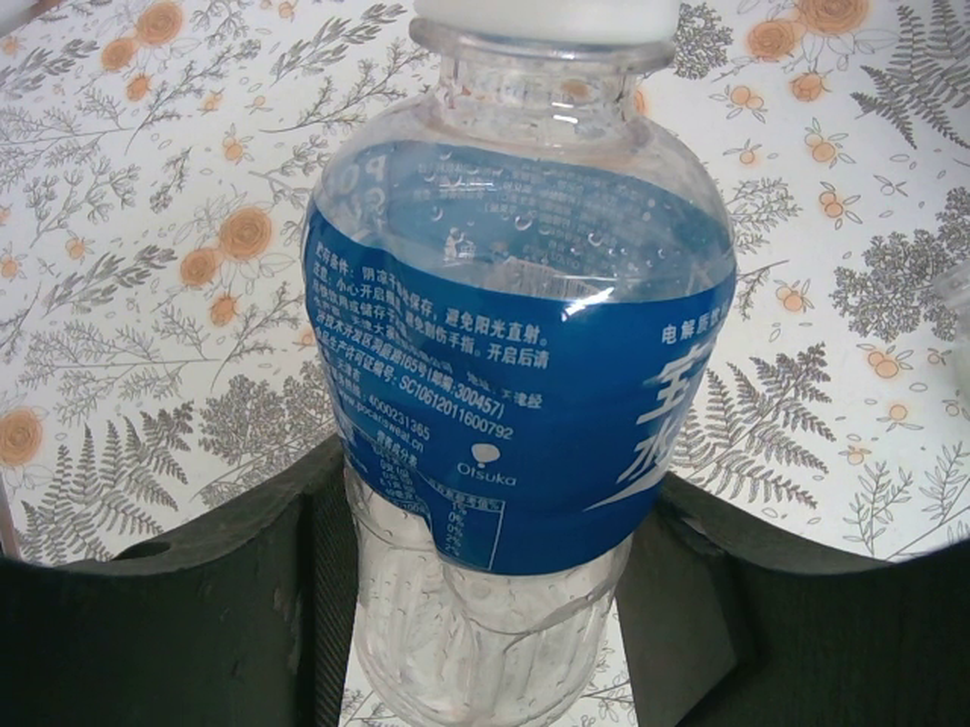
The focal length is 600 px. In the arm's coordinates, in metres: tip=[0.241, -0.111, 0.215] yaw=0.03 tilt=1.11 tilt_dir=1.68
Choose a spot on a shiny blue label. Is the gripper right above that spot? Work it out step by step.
Shiny blue label: pixel (607, 349)
Going straight down, the gripper lands at: (484, 439)
Offset right in the picture ≈ 0.029 m
Offset up in the picture ≈ 0.002 m
Picture right, in the arm's axes = (cos(yaw), sin(yaw)) = (cos(0.03), sin(0.03)) = (1.000, 0.030)
Picture up, in the arm's axes = (-sin(yaw), cos(yaw)) = (-0.030, 1.000)
Move = offset right × picture right + offset up × picture up = 0.029 × (1.000, 0.030) + 0.002 × (-0.030, 1.000) = (0.029, 0.003) m
New position = tip + move = (0.241, -0.111) + (0.029, 0.003) = (0.270, -0.108) m
Length of the move = √(0.029² + 0.003²) = 0.029 m
Lined up (within 0.02 m)? 0.029 ≥ 0.02, so no
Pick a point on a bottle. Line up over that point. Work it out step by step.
Bottle: pixel (508, 379)
Going straight down, the gripper lands at: (484, 439)
Offset right in the picture ≈ 0.017 m
Offset up in the picture ≈ -0.002 m
Picture right, in the arm's axes = (cos(yaw), sin(yaw)) = (cos(0.03), sin(0.03)) = (1.000, 0.030)
Picture up, in the arm's axes = (-sin(yaw), cos(yaw)) = (-0.030, 1.000)
Move = offset right × picture right + offset up × picture up = 0.017 × (1.000, 0.030) + (-0.002) × (-0.030, 1.000) = (0.017, -0.001) m
New position = tip + move = (0.241, -0.111) + (0.017, -0.001) = (0.258, -0.112) m
Length of the move = √(0.017² + (-0.001)²) = 0.017 m
Lined up to begin with (within 0.02 m)? 0.017 < 0.02, so yes
